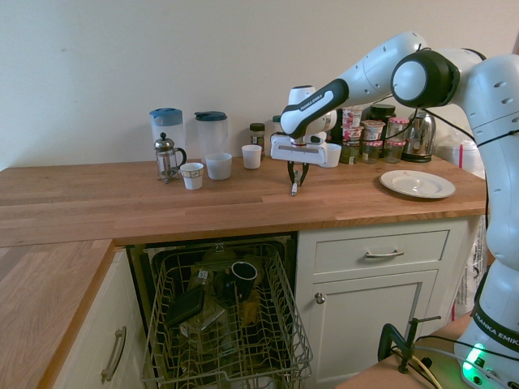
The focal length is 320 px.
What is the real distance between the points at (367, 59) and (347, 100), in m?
0.097
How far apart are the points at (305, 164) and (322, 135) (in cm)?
12.1
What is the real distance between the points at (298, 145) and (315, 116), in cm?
23.6
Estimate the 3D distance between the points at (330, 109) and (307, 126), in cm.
10.7
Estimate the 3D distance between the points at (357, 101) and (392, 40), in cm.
14.9
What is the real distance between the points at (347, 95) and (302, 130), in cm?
17.2
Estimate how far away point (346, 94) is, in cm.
77.3
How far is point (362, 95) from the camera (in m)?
0.766
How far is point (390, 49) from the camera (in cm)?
67.8
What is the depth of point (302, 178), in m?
1.159
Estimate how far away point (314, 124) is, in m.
0.928
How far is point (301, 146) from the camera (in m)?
1.083
